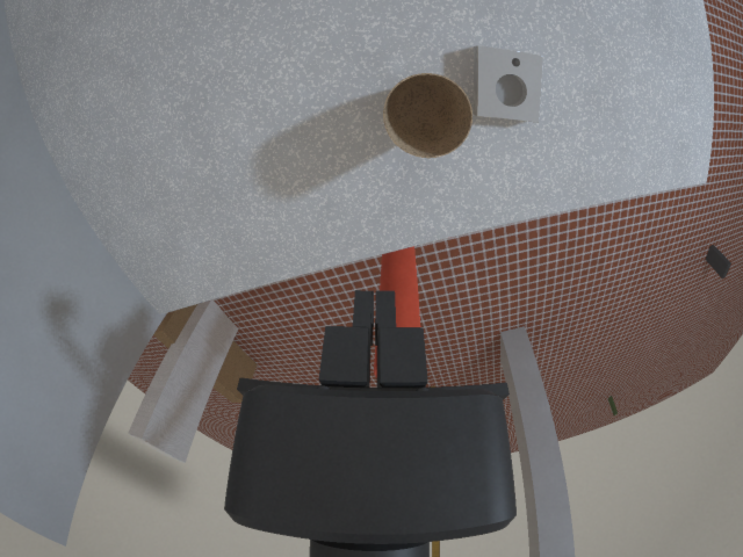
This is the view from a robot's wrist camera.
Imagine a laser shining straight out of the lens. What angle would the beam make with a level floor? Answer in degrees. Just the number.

50

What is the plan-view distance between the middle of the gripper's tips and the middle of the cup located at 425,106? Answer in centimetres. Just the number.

7.9

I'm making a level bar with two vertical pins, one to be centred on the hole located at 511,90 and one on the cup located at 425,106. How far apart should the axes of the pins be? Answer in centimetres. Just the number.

8.9

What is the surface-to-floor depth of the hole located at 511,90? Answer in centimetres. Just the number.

1.1

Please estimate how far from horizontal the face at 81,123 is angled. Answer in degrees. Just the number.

0

